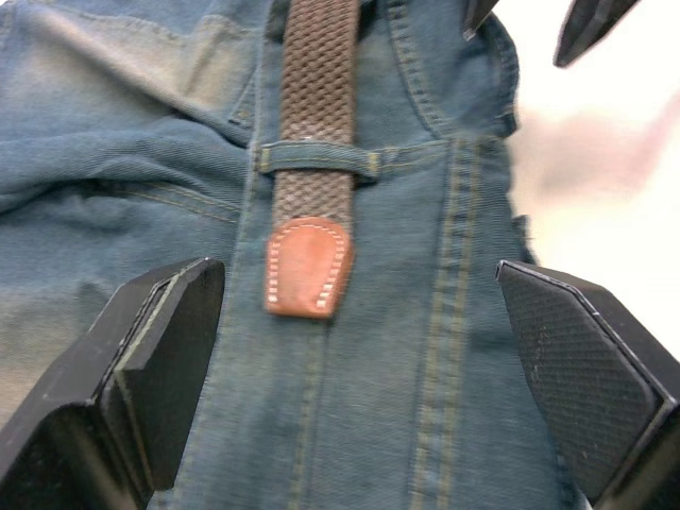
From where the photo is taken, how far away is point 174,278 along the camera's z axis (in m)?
0.077

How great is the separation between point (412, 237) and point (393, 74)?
88 mm

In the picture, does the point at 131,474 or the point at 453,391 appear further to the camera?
the point at 453,391

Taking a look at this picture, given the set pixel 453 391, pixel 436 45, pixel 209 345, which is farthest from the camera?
pixel 436 45

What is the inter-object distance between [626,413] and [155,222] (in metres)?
0.165

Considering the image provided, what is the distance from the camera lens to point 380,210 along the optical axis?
0.180 meters

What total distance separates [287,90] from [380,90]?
0.153 feet

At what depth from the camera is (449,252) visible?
0.168 m

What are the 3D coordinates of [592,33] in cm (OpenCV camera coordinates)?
(8.6, -7.5, 14.0)

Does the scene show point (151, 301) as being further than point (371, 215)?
No

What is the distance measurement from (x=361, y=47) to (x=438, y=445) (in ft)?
0.601

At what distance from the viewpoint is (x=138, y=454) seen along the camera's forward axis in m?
0.062

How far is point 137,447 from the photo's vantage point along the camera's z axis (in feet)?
0.202

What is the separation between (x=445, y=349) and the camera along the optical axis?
15.5 centimetres

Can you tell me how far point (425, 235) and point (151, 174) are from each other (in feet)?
0.381

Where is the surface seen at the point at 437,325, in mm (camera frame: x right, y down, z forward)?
(37, 27, 159)

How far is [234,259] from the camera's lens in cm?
17.1

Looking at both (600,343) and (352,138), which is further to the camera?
(352,138)

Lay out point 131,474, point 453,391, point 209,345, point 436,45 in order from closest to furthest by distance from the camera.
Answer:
point 131,474 → point 209,345 → point 453,391 → point 436,45

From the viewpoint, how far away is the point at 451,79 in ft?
0.673

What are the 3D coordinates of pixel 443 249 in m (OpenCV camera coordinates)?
(0.042, -0.002, 0.169)

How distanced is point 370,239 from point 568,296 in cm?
10.4

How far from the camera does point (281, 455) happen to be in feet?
0.479
